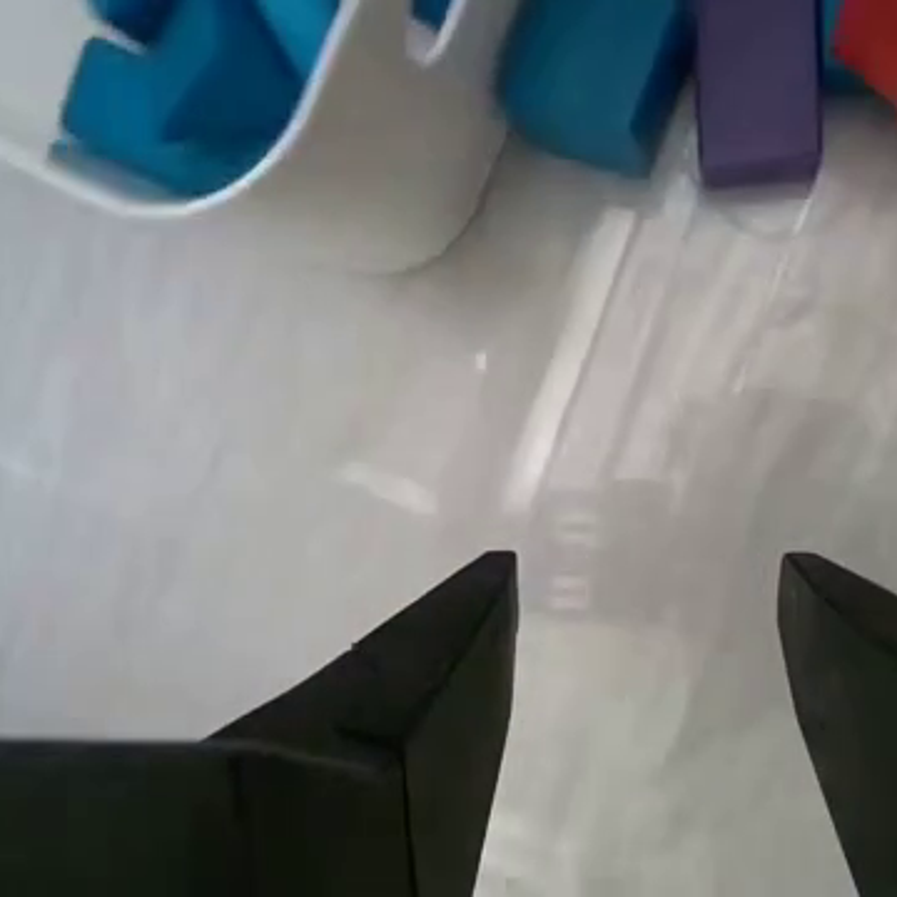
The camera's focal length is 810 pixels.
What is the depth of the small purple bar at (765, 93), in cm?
15.8
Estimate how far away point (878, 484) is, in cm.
17.2
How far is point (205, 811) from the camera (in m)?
0.037
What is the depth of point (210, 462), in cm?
20.6
